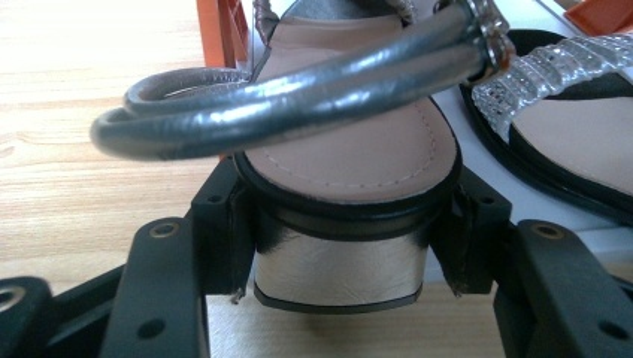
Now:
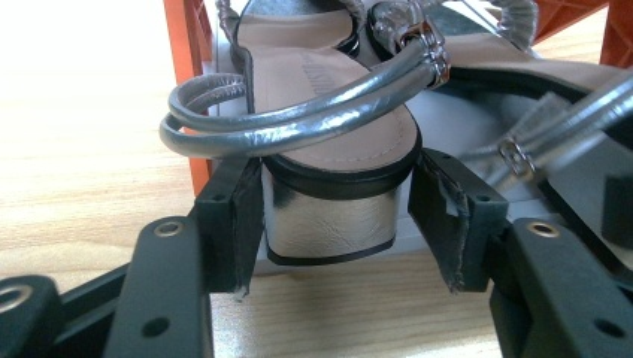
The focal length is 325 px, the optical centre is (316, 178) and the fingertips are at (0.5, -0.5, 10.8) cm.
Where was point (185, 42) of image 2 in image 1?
[219, 48]
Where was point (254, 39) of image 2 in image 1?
[289, 39]
